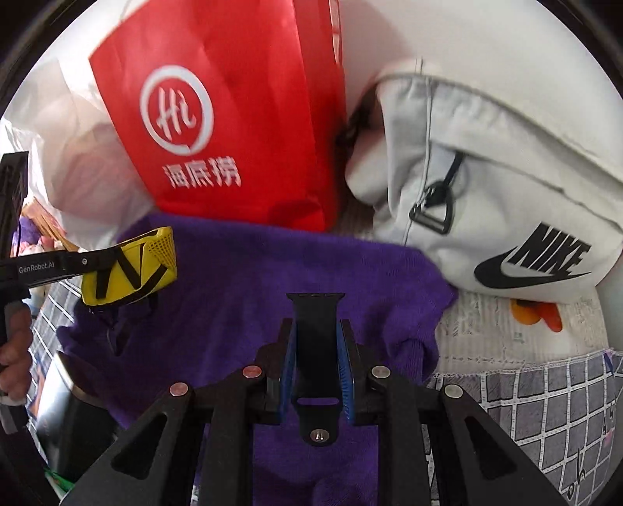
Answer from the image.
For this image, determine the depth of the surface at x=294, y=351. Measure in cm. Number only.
10.1
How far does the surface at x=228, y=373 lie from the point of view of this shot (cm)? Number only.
16.5
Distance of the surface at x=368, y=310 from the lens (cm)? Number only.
18.4
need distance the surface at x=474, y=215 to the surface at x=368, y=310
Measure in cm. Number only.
10.9
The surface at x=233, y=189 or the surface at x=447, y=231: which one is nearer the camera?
surface at x=447, y=231
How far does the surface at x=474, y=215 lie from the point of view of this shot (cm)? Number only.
14.0
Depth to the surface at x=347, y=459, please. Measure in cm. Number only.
11.8
